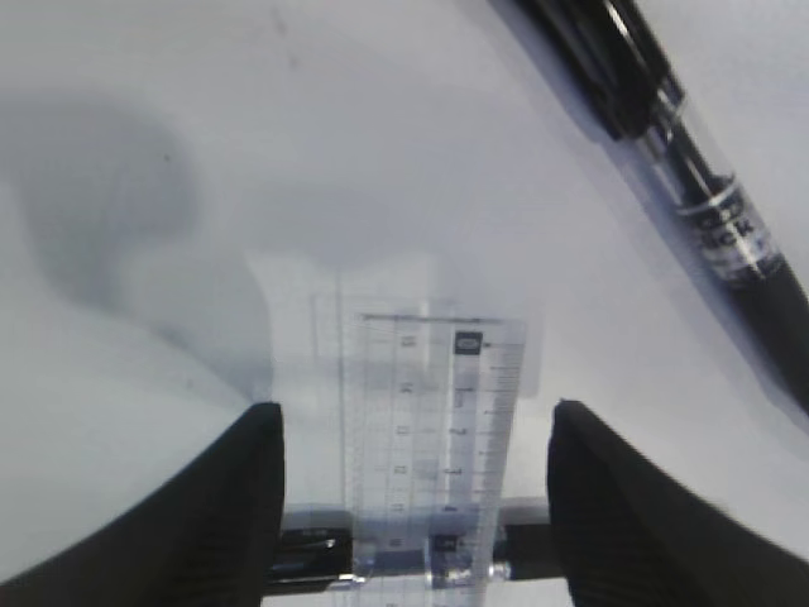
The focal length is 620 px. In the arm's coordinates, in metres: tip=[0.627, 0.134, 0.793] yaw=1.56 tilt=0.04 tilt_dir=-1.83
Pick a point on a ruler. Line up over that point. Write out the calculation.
Ruler: at (431, 380)
Going straight down, the gripper lands at: (419, 400)
Error right in the picture ~ 0.003 m
Error up in the picture ~ 0.005 m
Picture right, in the arm's axes = (cos(yaw), sin(yaw)) = (cos(1.56), sin(1.56)) = (0.011, 1.000)
Picture up, in the arm's axes = (-sin(yaw), cos(yaw)) = (-1.000, 0.011)
Move = error right * picture right + error up * picture up = 0.003 * (0.011, 1.000) + 0.005 * (-1.000, 0.011) = (-0.005, 0.003) m
New position = tip + move = (0.627, 0.134) + (-0.005, 0.003) = (0.622, 0.137) m
Length of the move = sqrt((-0.005)**2 + 0.003**2) = 0.006 m
Lined up before moving (within 0.02 m)? 0.006 < 0.02, so yes
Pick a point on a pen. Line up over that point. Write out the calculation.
Pen: at (613, 56)
Going straight down, the gripper lands at: (419, 400)
Error right in the picture ~ 0.031 m
Error up in the picture ~ 0.071 m
Picture right, in the arm's axes = (cos(yaw), sin(yaw)) = (cos(1.56), sin(1.56)) = (0.011, 1.000)
Picture up, in the arm's axes = (-sin(yaw), cos(yaw)) = (-1.000, 0.011)
Move = error right * picture right + error up * picture up = 0.031 * (0.011, 1.000) + 0.071 * (-1.000, 0.011) = (-0.071, 0.032) m
New position = tip + move = (0.627, 0.134) + (-0.071, 0.032) = (0.556, 0.166) m
Length of the move = sqrt((-0.071)**2 + 0.032**2) = 0.078 m
Lined up before moving (within 0.02 m)? 0.078 >= 0.02, so no
